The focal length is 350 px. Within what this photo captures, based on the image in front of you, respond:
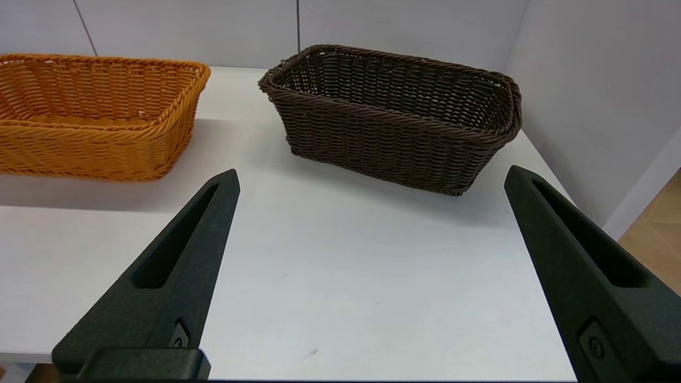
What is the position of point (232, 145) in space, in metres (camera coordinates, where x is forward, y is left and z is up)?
(0.480, 0.148, 0.063)

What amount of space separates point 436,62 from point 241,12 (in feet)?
1.24

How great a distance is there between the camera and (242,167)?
0.44 m

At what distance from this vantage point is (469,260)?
1.099ft

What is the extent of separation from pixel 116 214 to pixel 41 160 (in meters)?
0.12

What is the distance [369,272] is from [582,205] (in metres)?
0.32

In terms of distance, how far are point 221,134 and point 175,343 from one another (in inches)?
18.21

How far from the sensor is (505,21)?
0.62 m

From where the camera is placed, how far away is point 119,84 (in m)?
0.49

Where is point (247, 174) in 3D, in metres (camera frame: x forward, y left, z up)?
(0.428, 0.114, 0.021)

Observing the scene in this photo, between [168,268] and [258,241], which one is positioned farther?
[258,241]

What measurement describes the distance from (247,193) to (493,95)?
13.18 inches

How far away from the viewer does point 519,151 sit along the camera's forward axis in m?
0.49

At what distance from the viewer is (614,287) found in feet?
0.24

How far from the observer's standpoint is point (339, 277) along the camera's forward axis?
0.32 metres

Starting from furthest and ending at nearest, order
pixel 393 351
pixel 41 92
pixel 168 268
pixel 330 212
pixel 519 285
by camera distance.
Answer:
pixel 41 92, pixel 330 212, pixel 519 285, pixel 393 351, pixel 168 268

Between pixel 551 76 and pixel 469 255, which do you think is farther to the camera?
pixel 551 76

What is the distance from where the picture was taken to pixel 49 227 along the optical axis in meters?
0.35

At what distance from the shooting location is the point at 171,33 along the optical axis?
666 millimetres

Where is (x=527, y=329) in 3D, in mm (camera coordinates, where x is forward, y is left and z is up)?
(281, -151, -111)

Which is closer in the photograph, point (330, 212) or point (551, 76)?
point (330, 212)

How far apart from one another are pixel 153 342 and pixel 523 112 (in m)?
0.66

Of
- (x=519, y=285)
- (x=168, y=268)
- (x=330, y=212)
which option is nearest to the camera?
(x=168, y=268)
